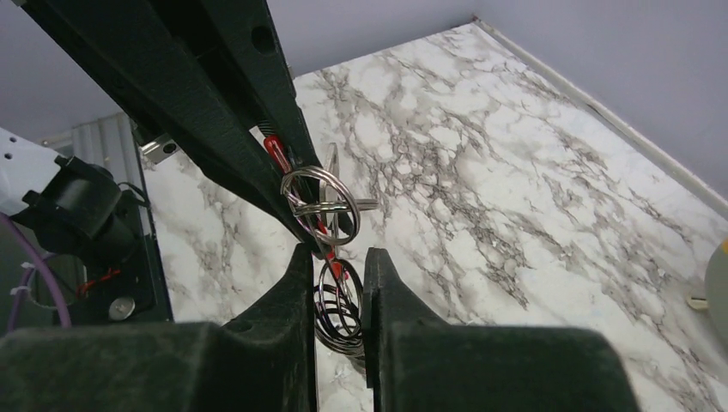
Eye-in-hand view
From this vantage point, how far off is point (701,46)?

roughly 48.2 cm

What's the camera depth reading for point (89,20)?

roughly 10.0 cm

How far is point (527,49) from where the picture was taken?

roughly 73.9 cm

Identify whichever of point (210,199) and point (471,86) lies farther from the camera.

point (471,86)

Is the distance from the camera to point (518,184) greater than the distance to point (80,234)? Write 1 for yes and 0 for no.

1

